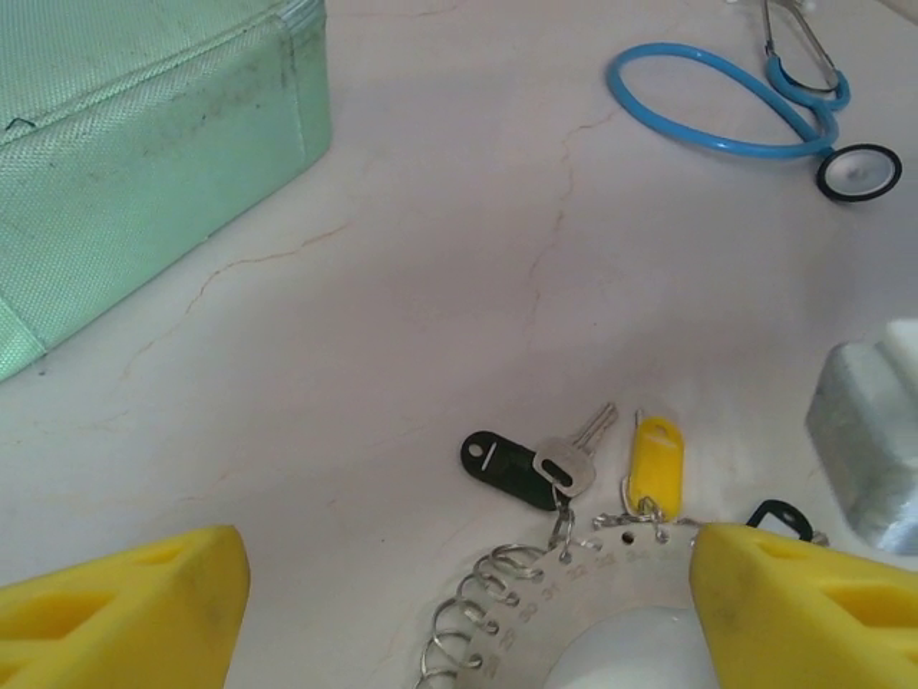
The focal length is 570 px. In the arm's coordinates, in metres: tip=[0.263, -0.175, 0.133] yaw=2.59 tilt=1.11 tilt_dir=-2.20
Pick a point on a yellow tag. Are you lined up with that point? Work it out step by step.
Yellow tag: pixel (659, 460)
Going straight down, the gripper lands at: (413, 662)
Gap right in the picture ~ 0.099 m
Gap up in the picture ~ 0.076 m
Picture right, in the arm's axes = (cos(yaw), sin(yaw)) = (cos(2.59), sin(2.59)) = (-0.852, 0.524)
Picture up, in the arm's axes = (-sin(yaw), cos(yaw)) = (-0.524, -0.852)
Move = gap right * picture right + gap up * picture up = 0.099 * (-0.852, 0.524) + 0.076 * (-0.524, -0.852) = (-0.124, -0.013) m
Goal = tip + move = (0.263, -0.175) + (-0.124, -0.013) = (0.139, -0.188) m
Length of the move = sqrt((-0.124)**2 + (-0.013)**2) = 0.125 m
Lined up (within 0.02 m)? 0.125 >= 0.02, so no
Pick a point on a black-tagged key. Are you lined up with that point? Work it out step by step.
Black-tagged key: pixel (505, 465)
Going straight down, the gripper lands at: (413, 662)
Gap right in the picture ~ 0.033 m
Gap up in the picture ~ 0.071 m
Picture right, in the arm's axes = (cos(yaw), sin(yaw)) = (cos(2.59), sin(2.59)) = (-0.852, 0.524)
Picture up, in the arm's axes = (-sin(yaw), cos(yaw)) = (-0.524, -0.852)
Move = gap right * picture right + gap up * picture up = 0.033 * (-0.852, 0.524) + 0.071 * (-0.524, -0.852) = (-0.065, -0.043) m
Goal = tip + move = (0.263, -0.175) + (-0.065, -0.043) = (0.198, -0.218) m
Length of the move = sqrt((-0.065)**2 + (-0.043)**2) = 0.078 m
Lined up (within 0.02 m)? 0.078 >= 0.02, so no
